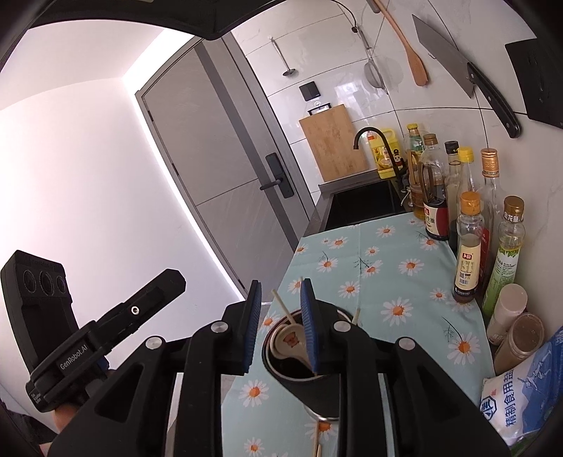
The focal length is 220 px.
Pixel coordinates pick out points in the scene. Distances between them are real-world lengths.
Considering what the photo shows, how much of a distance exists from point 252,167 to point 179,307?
1113 mm

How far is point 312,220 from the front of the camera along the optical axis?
91.5 centimetres

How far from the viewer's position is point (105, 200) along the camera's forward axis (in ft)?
3.401

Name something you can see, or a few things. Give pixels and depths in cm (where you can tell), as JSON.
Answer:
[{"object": "salt bag", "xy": [524, 397]}, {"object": "bear-printed spoon", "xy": [290, 339], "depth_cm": 23.9}, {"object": "leaning chopstick", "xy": [283, 308]}]

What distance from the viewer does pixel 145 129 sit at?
1.318 m

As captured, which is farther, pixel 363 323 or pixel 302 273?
pixel 302 273

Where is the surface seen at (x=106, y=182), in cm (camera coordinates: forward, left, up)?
(104.3, 113.0, 33.4)

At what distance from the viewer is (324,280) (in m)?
0.535

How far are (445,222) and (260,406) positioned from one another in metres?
0.555

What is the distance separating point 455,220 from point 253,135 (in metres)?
1.114

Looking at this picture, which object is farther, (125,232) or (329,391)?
(125,232)

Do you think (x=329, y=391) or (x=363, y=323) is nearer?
(x=329, y=391)

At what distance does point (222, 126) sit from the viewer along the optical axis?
1.186m

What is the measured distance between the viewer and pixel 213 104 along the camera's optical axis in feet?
3.674

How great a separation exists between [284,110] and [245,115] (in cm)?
24.6

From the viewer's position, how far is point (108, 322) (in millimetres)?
85

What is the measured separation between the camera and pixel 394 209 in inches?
39.28

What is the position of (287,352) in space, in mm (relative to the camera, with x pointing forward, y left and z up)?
(233, -9, -143)
